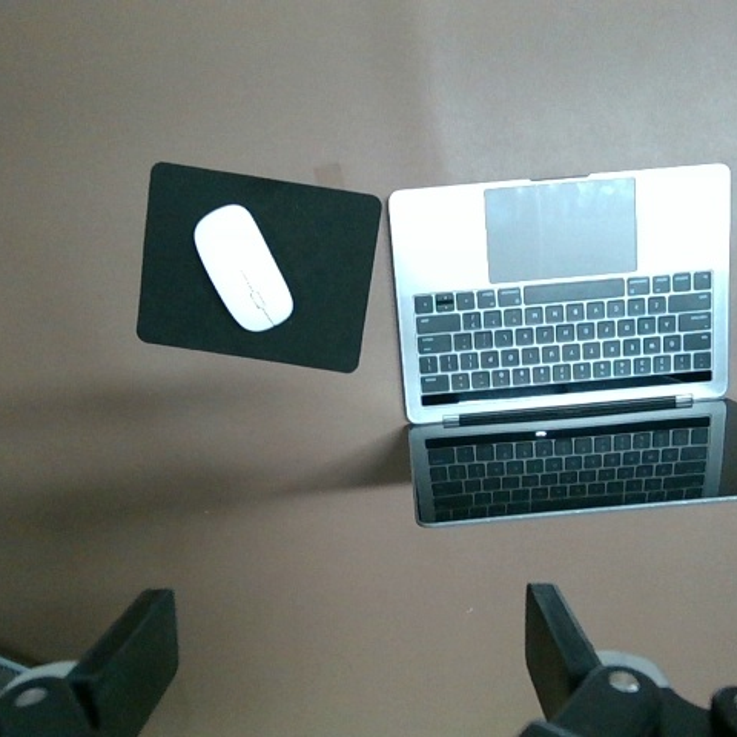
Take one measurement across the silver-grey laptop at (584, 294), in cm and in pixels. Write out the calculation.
True size: about 30.1 cm
Endpoints: (398, 310), (729, 283)
Size in the image = sqrt((729 - 398)^2 + (310 - 283)^2) = 332 px
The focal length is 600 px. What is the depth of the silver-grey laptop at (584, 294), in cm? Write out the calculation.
Depth = focal length * true size / size in the image = 600 * 30.1 / 332 = 54.4 cm
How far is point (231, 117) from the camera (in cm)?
51.4
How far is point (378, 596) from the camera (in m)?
0.591
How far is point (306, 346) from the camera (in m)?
0.548
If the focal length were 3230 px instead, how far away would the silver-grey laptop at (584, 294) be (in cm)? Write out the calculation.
Depth = focal length * true size / size in the image = 3230 * 30.1 / 332 = 292.8 cm
